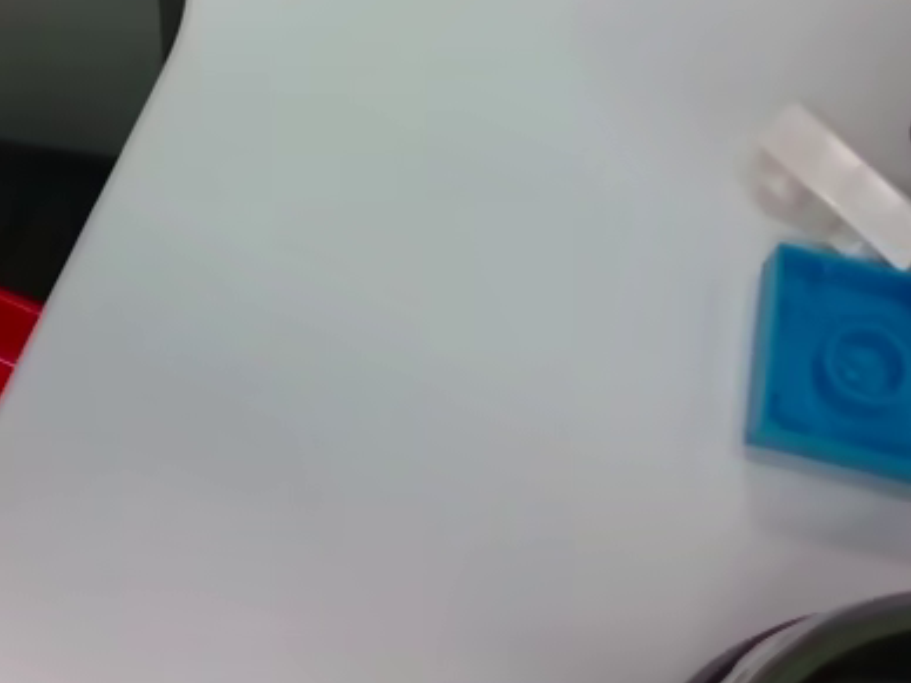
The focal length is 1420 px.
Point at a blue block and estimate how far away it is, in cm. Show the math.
Location: (865, 369)
Edges: (846, 466), (889, 269)
Span in the image = √((889 - 846)² + (466 - 269)²) = 202 px
True span ≈ 3.3 cm
Distance = focal length × true span / span in the image = 1420 × 3.3 / 202 = 23.2 cm
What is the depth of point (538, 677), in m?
0.22
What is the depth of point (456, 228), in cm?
24.7
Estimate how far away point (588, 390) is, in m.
0.24
